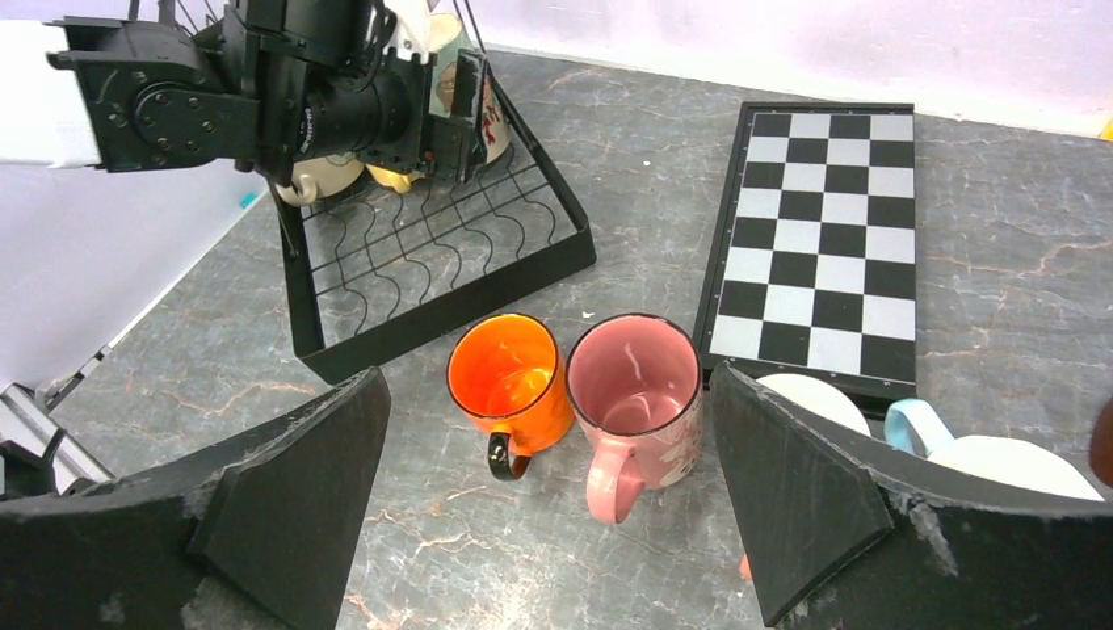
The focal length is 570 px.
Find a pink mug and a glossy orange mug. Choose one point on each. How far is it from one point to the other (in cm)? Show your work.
Pink mug: at (635, 383), depth ≈ 44.7 cm
Glossy orange mug: at (508, 390), depth ≈ 49.5 cm
Gap in the image plane ≈ 10.5 cm
Depth gap = 49.5 − 44.7 = 4.8 cm
Straight-line distance = √(gap in the image plane² + depth gap²) = √(10.5² + 4.8²) = 11.5 cm
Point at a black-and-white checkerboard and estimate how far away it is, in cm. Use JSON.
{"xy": [809, 289], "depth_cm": 45.2}
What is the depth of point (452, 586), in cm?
42.5
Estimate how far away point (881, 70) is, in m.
0.590
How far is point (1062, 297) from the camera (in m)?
0.440
